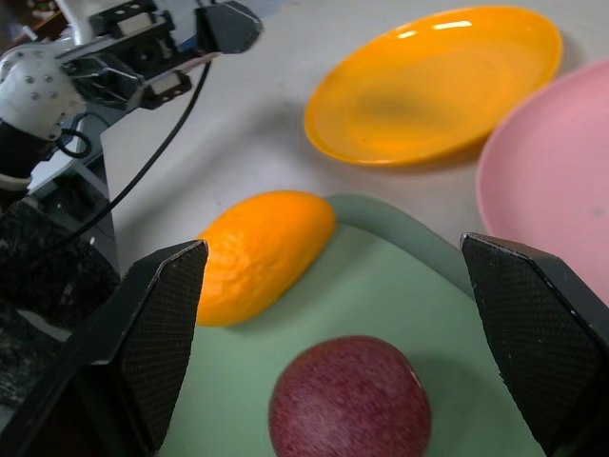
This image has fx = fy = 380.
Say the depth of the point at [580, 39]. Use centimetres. approximately 26.5 cm
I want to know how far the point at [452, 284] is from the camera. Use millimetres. approximately 190 mm
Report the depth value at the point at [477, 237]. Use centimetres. approximately 9.5 cm
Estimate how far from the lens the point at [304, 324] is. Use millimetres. approximately 211 mm
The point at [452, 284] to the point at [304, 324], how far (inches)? approximately 3.2 in
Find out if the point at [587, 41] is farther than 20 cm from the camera yes
